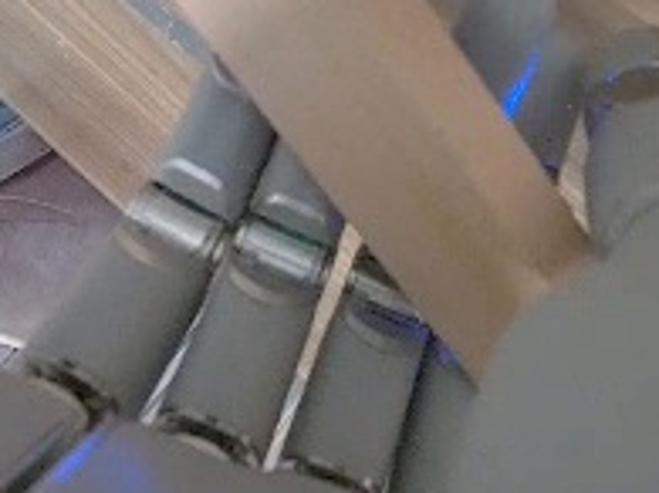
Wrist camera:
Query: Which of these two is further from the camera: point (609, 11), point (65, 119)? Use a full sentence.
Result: Of point (609, 11) and point (65, 119), the one with the larger depth is point (65, 119).
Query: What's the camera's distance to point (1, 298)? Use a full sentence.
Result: The scene depth at point (1, 298) is 55.5 cm.
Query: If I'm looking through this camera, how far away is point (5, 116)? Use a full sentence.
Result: In camera coordinates, point (5, 116) has a depth of 62.2 cm.
